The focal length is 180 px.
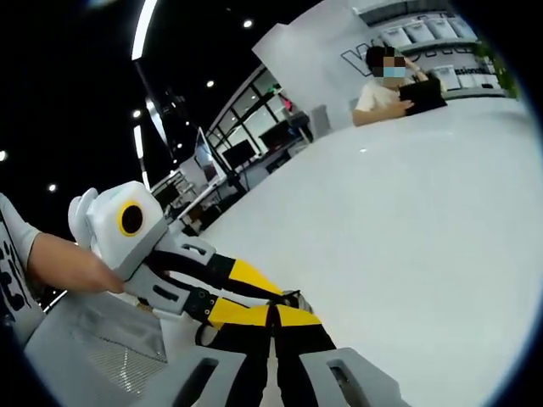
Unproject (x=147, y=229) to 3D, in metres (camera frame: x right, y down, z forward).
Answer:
(-0.101, 0.011, 0.118)

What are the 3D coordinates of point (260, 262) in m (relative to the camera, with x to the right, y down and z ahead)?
(-0.017, 0.064, 0.240)

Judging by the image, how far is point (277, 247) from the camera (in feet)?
0.82

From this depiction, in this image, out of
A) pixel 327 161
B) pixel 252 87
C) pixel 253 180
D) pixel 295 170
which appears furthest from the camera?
pixel 252 87

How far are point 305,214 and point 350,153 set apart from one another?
0.27 meters

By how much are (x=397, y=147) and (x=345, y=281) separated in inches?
12.87

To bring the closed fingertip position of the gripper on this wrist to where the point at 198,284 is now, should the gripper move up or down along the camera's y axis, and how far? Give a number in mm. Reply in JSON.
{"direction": "down", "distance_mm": 63}

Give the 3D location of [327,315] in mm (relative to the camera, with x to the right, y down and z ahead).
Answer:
(43, 79, 123)

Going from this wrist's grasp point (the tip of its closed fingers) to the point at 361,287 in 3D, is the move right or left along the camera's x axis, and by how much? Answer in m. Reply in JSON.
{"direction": "right", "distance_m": 0.068}

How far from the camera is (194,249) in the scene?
0.15 m

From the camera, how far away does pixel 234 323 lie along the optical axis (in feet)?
0.25

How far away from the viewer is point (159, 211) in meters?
0.13

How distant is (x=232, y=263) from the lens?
5.72 inches

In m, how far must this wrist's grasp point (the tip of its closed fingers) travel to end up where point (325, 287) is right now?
0.05

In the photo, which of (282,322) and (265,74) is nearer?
(282,322)

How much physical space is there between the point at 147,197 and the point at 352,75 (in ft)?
7.41

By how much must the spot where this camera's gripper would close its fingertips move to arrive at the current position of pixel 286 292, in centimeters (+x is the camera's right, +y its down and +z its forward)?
(0.7, 0.2, 1.3)

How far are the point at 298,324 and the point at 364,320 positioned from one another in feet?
0.20

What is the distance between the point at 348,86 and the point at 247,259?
2175 millimetres

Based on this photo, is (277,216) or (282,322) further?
(277,216)

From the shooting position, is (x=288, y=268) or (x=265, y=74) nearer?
(x=288, y=268)

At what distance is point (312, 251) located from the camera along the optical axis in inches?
7.93

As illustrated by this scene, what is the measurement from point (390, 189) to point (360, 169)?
122 millimetres

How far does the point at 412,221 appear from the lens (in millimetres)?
142

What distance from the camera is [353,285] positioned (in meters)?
0.13

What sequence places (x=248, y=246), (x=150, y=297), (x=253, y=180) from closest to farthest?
(x=150, y=297) → (x=248, y=246) → (x=253, y=180)

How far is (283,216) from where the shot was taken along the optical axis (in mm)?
327
